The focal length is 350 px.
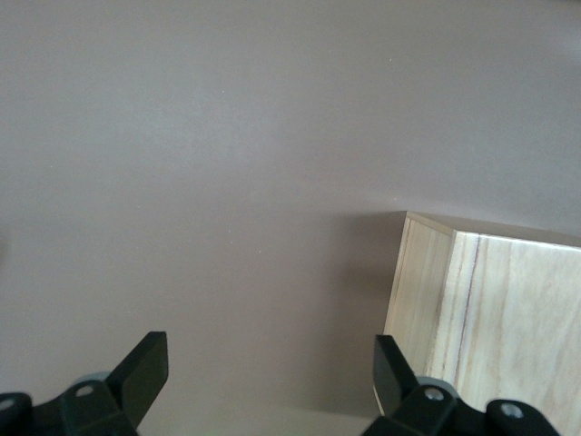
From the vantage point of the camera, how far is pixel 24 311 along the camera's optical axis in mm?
677

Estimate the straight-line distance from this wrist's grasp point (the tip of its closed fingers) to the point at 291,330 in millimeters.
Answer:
519

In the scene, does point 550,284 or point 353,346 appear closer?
point 550,284

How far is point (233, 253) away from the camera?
647mm

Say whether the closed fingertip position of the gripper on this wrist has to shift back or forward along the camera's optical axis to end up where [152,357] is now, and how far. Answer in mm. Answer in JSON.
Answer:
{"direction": "back", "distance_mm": 30}

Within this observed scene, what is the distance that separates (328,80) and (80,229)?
526 mm

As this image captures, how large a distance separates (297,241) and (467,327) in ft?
1.017

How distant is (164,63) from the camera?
60.6 cm

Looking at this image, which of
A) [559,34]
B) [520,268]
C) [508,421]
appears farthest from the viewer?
[559,34]

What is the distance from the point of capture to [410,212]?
2.046ft

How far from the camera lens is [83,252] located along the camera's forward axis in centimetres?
65.7

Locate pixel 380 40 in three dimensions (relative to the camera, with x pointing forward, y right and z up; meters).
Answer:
(0.588, 0.147, 0.305)

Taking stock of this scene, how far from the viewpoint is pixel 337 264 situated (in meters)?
0.643

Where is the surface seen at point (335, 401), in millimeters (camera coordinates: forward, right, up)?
(680, 82, -348)

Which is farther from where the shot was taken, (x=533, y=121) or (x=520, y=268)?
(x=533, y=121)

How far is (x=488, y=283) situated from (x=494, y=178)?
27.2cm

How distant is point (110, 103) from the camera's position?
2.028 feet

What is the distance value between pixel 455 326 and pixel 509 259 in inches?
4.06

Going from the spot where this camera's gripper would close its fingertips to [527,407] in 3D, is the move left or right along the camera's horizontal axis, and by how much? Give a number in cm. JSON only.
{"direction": "right", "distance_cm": 9.4}

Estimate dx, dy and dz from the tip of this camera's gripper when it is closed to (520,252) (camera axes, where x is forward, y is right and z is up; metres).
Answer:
(0.249, 0.279, 0.027)

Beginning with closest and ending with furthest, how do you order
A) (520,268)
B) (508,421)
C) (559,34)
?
(508,421)
(520,268)
(559,34)

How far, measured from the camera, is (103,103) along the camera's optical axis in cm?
61.8

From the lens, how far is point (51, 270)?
26.15 inches

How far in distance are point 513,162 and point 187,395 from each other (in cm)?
74.6

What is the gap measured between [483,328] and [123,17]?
0.731 meters

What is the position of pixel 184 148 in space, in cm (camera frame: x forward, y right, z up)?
(62.4, -19.3, 13.0)

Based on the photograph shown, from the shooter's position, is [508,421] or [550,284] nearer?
[508,421]
